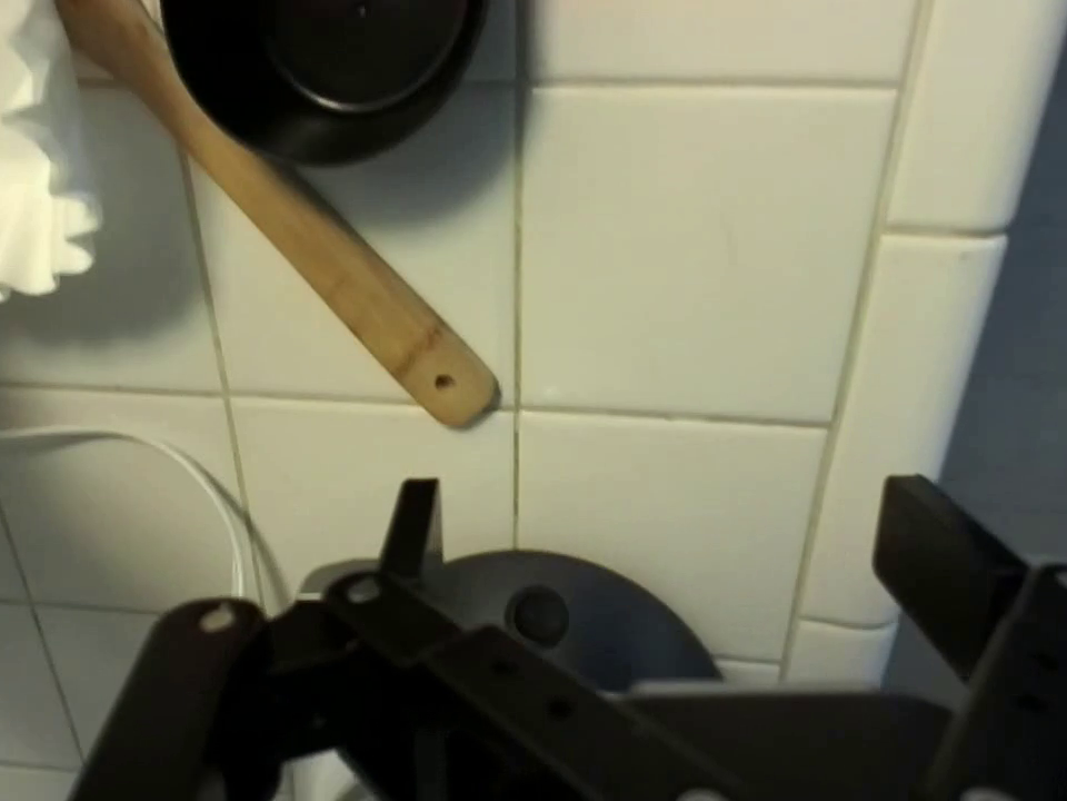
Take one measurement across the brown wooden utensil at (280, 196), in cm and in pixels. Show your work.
Physical span: about 2.1 cm
Opposite edges: (253, 222), (298, 179)
Span in pixels = sqrt((298 - 253)^2 + (222 - 179)^2) = 62 px
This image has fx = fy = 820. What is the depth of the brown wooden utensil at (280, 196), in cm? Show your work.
Depth = focal length * physical span / span in pixels = 820 * 2.1 / 62 = 27.8 cm
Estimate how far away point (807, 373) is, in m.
0.280
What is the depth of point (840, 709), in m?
0.094
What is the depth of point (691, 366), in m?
0.284
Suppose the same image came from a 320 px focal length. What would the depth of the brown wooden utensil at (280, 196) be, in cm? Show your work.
Depth = focal length * physical span / span in pixels = 320 * 2.1 / 62 = 10.8 cm
